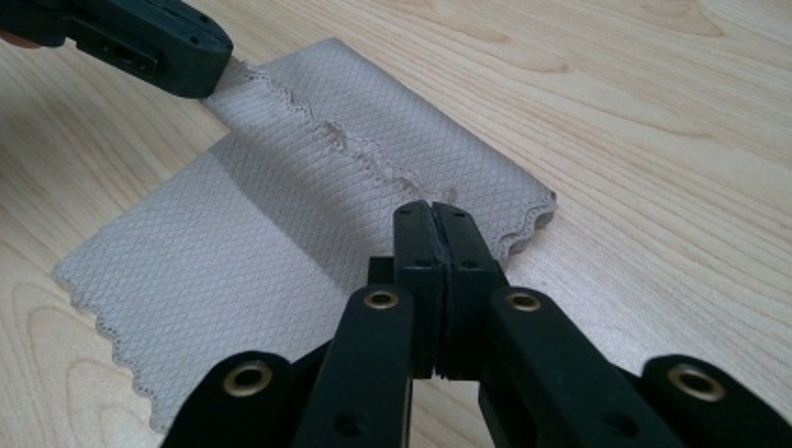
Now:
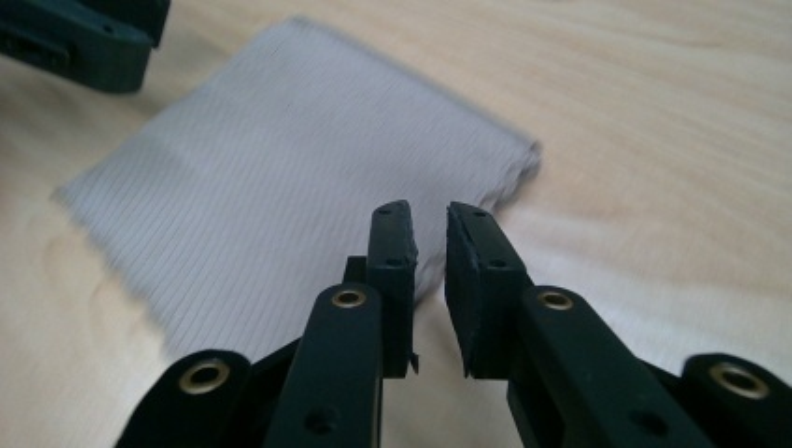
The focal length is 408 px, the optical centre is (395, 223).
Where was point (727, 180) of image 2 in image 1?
[694, 292]
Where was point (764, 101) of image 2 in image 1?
[745, 205]
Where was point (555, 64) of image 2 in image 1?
[539, 147]
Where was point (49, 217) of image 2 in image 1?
[42, 281]
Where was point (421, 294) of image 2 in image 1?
hidden
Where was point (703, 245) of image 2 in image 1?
hidden
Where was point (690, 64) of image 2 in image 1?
[676, 156]
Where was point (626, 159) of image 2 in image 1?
[596, 261]
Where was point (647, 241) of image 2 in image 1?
hidden
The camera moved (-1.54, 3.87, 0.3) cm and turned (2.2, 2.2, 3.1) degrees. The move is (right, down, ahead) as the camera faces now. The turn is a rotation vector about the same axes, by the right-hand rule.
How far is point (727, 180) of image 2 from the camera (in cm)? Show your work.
Match in image 1: (694, 292)
Lens distortion: small
Corrected for the turn = (694, 292) rotated by (-2.2, -2.2, -3.1) degrees = (676, 291)
Disparity in y = 291 - 180 = 111 px
Pixels from centre = 291 - 223 = 68 px
Depth = (focal length * move down - pixels from centre * move ahead) / disparity = (408 * 3.87 - 68 * 0.3) / 111 = (1578.96 - 20.4) / 111 = 1558.56 / 111 = 14.0 cm
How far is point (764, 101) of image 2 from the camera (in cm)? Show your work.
Match in image 1: (745, 205)
Lens distortion: small
Corrected for the turn = (745, 205) rotated by (-2.2, -2.2, -3.1) degrees = (717, 203)
Disparity in y = 203 - 101 = 102 px
Pixels from centre = 203 - 223 = -20 px
Depth = (focal length * move down - pixels from centre * move ahead) / disparity = (408 * 3.87 - (-20) * 0.3) / 102 = (1578.96 - (-6)) / 102 = 1584.96 / 102 = 15.5 cm
